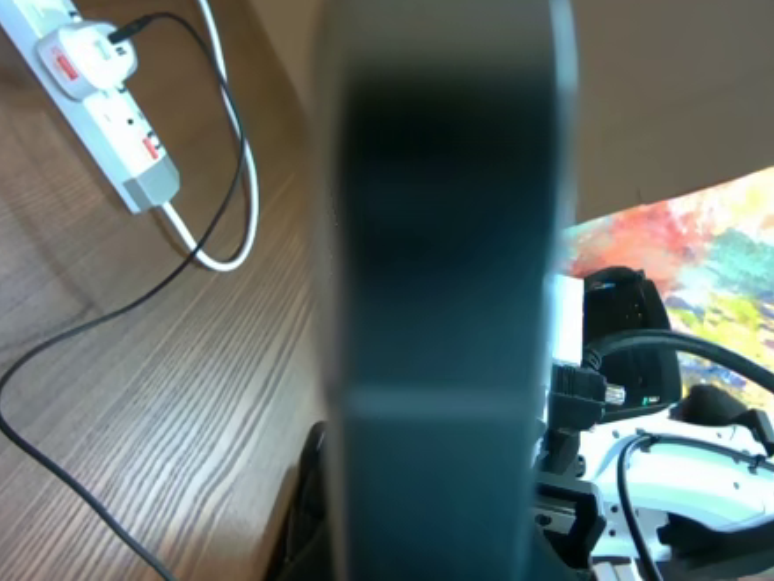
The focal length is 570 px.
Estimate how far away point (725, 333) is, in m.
2.81
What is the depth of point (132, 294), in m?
0.47
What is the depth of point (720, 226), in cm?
256.3
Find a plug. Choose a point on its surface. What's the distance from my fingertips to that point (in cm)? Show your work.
Where the fingertips would meet: pixel (431, 467), depth ≈ 9.5 cm
Plug: pixel (90, 62), depth ≈ 41.5 cm
Forward = object depth - fingertip depth = 41.5 - 9.5 = 32.0 cm
Right of the fingertips ≈ -25.3 cm
Down from the fingertips ≈ -18.3 cm
Total distance = √(forward² + right² + down²) = √(32.0² + (-25.3)² + (-18.3)²) = 44.7 cm
